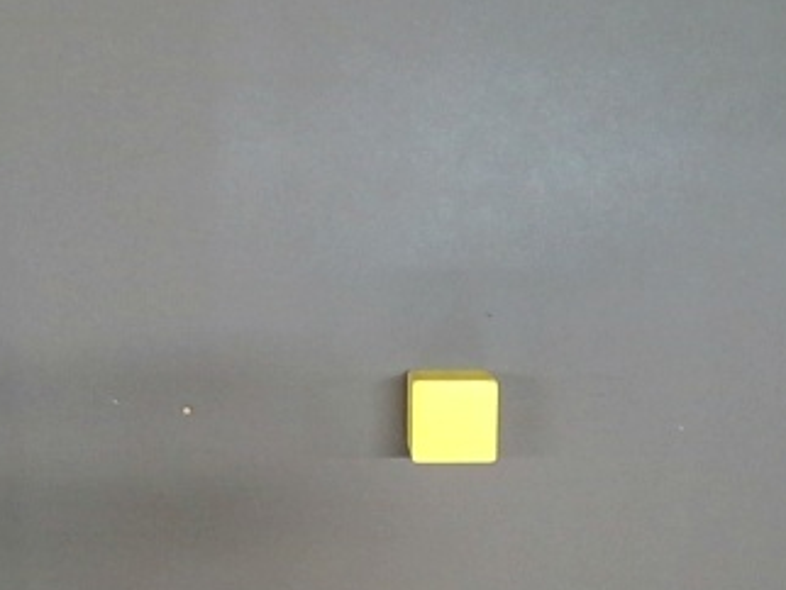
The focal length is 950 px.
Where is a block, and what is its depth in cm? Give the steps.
Pixel: (455, 418)
Endpoints: (406, 418), (499, 418)
Apparent span = 499 − 406 = 93 px
True span ≈ 5.4 cm
Distance from the camera = focal length × true span ÷ apparent span = 950 × 5.4 ÷ 93 = 55.2 cm
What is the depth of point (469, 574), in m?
0.615
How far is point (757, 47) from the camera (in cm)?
57.5
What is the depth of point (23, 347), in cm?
59.6
